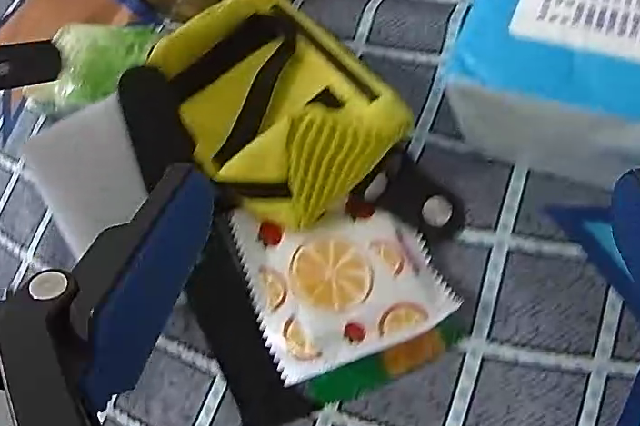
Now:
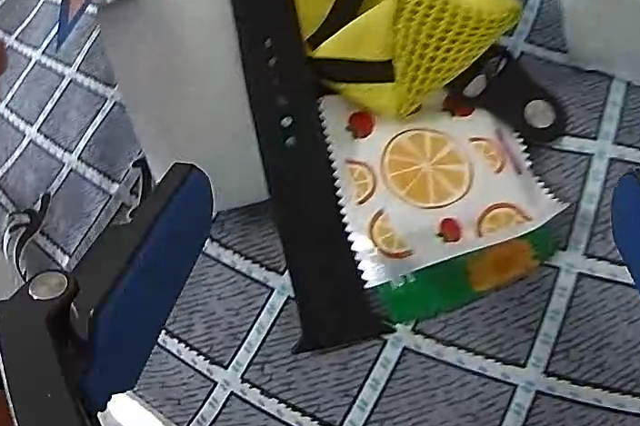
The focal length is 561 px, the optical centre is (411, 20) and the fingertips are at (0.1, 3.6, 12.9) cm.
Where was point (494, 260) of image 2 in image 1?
[403, 348]
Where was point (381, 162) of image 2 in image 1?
[289, 270]
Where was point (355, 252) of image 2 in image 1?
[273, 355]
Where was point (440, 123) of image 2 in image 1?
[342, 229]
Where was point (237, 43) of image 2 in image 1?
[140, 174]
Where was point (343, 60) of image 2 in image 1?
[242, 182]
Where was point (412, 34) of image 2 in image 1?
[305, 154]
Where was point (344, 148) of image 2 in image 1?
[256, 257]
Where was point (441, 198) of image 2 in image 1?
[345, 302]
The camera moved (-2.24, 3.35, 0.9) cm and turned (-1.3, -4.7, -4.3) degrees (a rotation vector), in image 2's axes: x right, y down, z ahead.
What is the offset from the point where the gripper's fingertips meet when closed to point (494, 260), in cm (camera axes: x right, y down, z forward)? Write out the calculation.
In image 1: (403, 348)
Lens distortion: too large to triangulate
Depth by eye ~ 15.5 cm
Right of the camera ~ 2.5 cm
Down from the camera ~ 7.1 cm
From the fingertips = (right, down, depth) - fingertips = (2.5, 7.1, 15.5) - (0.1, 3.6, 12.9) = (2.4, 3.5, 2.6) cm
Between the fingers? no
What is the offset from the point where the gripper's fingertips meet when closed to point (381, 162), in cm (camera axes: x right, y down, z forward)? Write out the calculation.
In image 1: (289, 270)
Lens distortion: too large to triangulate
Depth by eye ~ 16.3 cm
Right of the camera = (x - centre x) * depth / focal length = (381 - 411) * 16.3 / 561 = -0.9 cm
Down from the camera = (y - centre y) * depth / focal length = (162 - 20) * 16.3 / 561 = 4.1 cm
From the fingertips = (right, down, depth) - fingertips = (-0.9, 4.1, 16.3) - (0.1, 3.6, 12.9) = (-1.0, 0.5, 3.4) cm
Between the fingers? no
